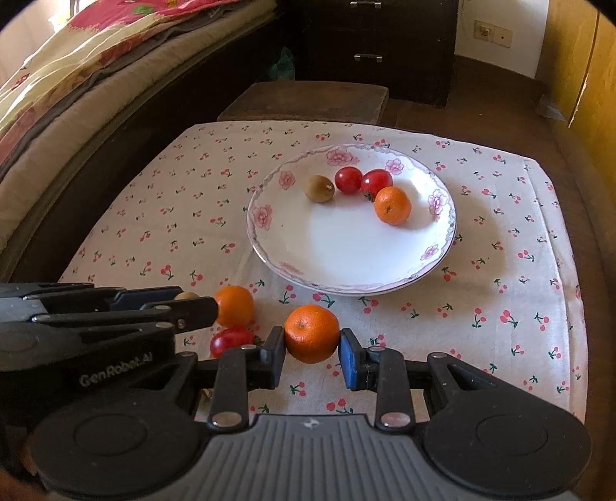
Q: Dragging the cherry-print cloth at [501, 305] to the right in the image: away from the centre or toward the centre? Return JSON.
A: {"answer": "away from the centre"}
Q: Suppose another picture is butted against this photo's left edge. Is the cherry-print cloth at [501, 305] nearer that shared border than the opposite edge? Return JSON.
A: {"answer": "no"}
